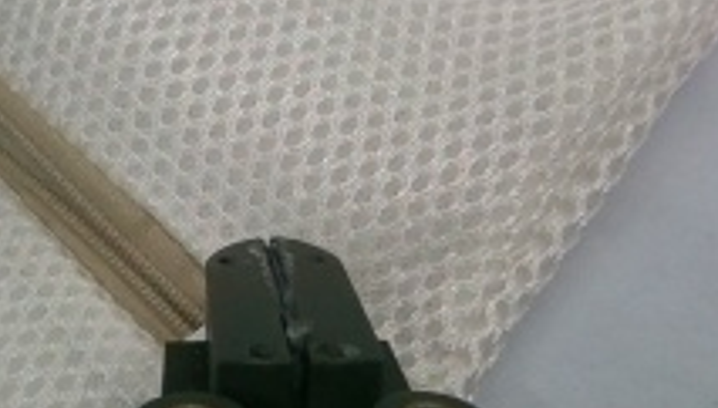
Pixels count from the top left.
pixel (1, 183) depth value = 11 cm.
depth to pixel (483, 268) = 10 cm.
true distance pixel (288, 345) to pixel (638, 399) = 6 cm.
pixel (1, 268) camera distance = 9 cm.
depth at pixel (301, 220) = 10 cm.
